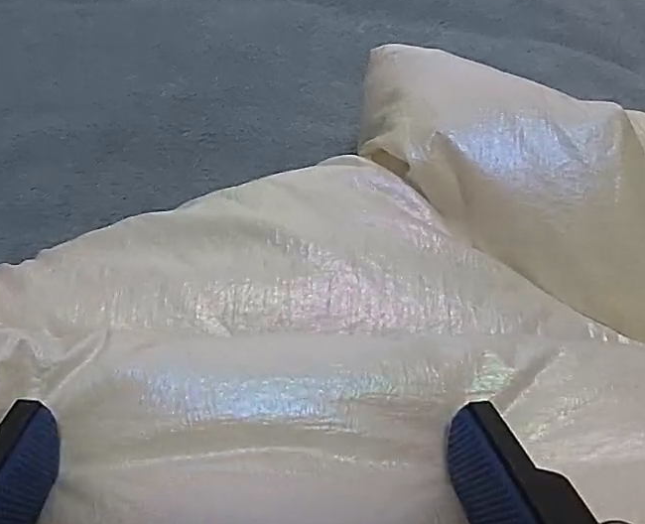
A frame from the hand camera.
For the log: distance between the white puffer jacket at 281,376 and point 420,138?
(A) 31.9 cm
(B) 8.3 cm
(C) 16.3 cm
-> (B) 8.3 cm
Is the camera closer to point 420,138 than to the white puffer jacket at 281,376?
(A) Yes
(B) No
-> (B) No
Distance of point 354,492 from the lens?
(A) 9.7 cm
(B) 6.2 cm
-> (A) 9.7 cm
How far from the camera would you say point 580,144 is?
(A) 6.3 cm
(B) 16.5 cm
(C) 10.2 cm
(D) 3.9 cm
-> (B) 16.5 cm
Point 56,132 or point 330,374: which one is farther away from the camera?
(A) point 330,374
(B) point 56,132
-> (B) point 56,132
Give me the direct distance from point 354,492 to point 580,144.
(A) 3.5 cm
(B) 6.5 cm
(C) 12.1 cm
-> (C) 12.1 cm
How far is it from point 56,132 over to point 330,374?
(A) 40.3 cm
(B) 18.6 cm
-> (B) 18.6 cm
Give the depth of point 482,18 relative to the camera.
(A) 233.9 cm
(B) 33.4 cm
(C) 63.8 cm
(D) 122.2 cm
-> (B) 33.4 cm
